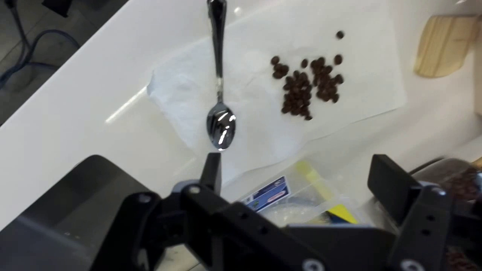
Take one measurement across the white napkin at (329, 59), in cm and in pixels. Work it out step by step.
True size ≈ 20.8 cm
Opposite edges: (225, 102), (393, 34)
Size in pixels = √((393 − 225)² + (102 − 34)²) = 181 px
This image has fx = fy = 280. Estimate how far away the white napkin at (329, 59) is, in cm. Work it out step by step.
Distance = focal length × true size / size in pixels = 280 × 20.8 / 181 = 32.2 cm
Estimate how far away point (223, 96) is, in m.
0.326
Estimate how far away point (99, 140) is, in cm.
33.5
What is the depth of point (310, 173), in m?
0.357
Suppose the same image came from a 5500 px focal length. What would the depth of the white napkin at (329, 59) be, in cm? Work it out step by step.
Distance = focal length × true size / size in pixels = 5500 × 20.8 / 181 = 632.0 cm
